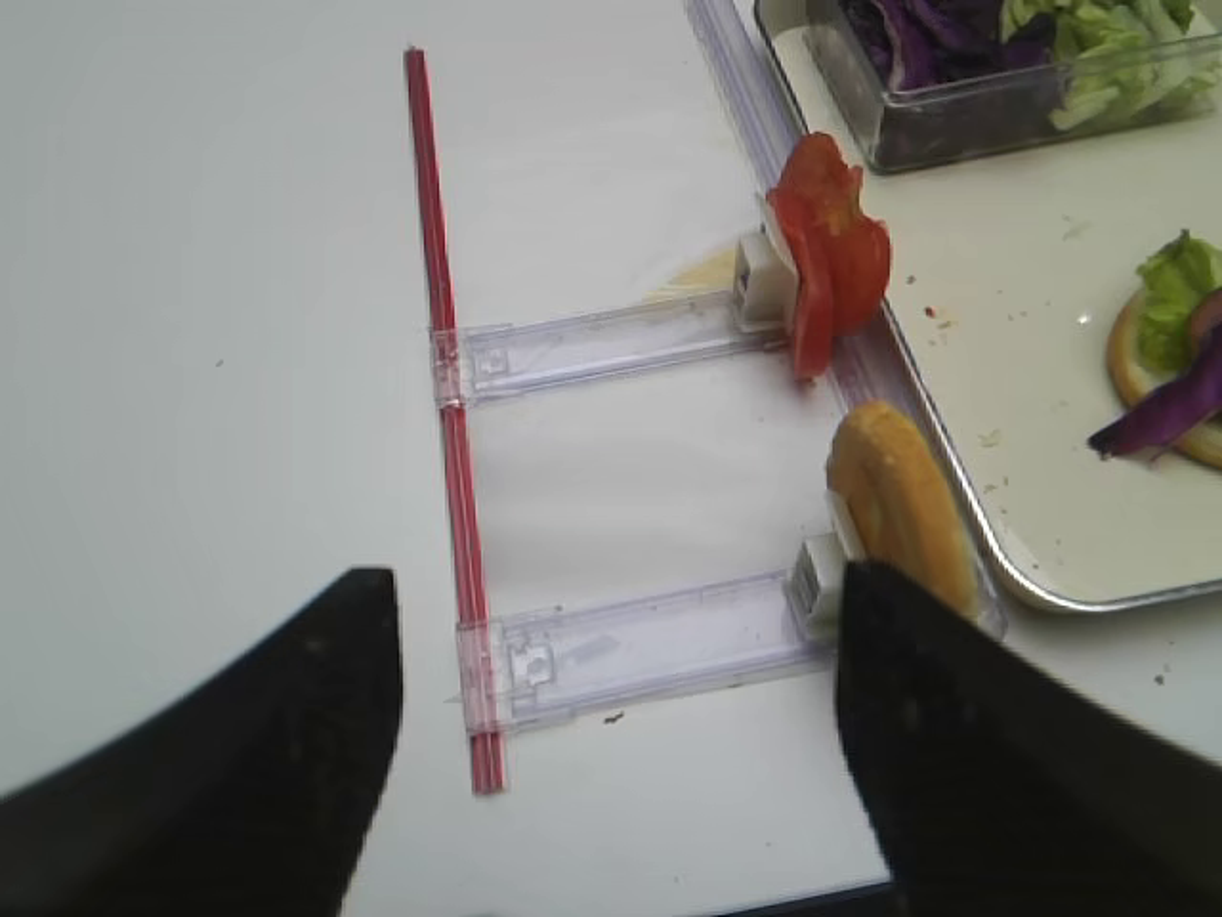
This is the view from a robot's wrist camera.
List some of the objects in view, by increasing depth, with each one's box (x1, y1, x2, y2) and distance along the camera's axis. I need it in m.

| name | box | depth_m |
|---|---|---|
| round orange cracker | [827, 401, 980, 619] | 0.260 |
| red plastic strip | [405, 48, 506, 795] | 0.318 |
| clear plastic rail | [458, 571, 834, 734] | 0.332 |
| red tomato slice | [768, 187, 834, 382] | 0.357 |
| round orange cracker | [1107, 292, 1222, 468] | 0.369 |
| white plastic block | [733, 199, 800, 331] | 0.377 |
| green lettuce | [1138, 229, 1222, 373] | 0.379 |
| red tomato slice | [769, 134, 892, 334] | 0.382 |
| clear plastic rail | [433, 290, 785, 405] | 0.406 |
| white tray | [758, 0, 1222, 611] | 0.415 |
| clear plastic container | [806, 0, 1222, 174] | 0.436 |
| green lettuce | [999, 0, 1222, 132] | 0.459 |
| purple cabbage | [842, 0, 1056, 90] | 0.466 |

